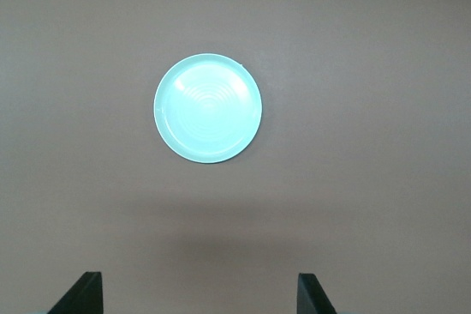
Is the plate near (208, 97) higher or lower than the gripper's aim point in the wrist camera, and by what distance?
Roughly 12.5 cm up.
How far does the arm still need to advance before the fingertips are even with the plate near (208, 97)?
42.3 cm in the pointing direction.
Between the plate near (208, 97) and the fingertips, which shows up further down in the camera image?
In the camera image, the fingertips appear further down.
